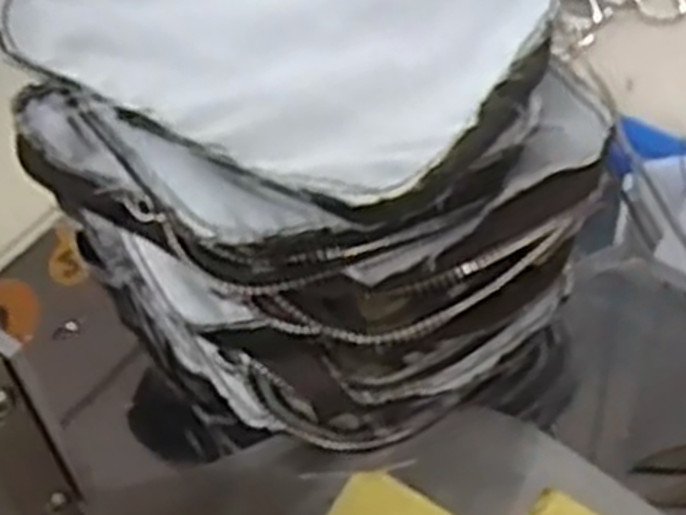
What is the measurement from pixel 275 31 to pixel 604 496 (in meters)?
0.179

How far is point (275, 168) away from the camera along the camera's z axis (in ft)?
0.979

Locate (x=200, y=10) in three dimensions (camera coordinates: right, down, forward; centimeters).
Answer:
(-4.2, -7.2, 33.8)

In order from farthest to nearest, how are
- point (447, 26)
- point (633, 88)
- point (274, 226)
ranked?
point (633, 88), point (447, 26), point (274, 226)

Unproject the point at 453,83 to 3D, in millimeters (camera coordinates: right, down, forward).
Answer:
(31, -49, 323)

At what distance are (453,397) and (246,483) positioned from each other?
75 mm

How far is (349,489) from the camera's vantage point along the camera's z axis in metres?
0.370

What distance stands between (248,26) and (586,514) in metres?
0.184

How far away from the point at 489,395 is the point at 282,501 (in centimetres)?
8.9

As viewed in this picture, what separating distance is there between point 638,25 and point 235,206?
0.314m

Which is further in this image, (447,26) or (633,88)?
(633,88)

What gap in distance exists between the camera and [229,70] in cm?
32.5

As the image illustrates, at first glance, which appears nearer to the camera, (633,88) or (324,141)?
(324,141)

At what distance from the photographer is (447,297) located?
1.062ft

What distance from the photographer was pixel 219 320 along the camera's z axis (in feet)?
1.165

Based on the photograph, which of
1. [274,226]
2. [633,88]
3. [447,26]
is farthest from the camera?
[633,88]

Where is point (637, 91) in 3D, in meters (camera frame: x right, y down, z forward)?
(0.134, -0.076, 0.515)

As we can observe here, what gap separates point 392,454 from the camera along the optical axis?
0.379 m

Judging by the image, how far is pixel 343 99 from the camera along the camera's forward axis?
0.321 meters

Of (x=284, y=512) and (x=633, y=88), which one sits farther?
(x=633, y=88)

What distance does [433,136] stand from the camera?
305 mm

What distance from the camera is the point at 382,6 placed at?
1.131 feet
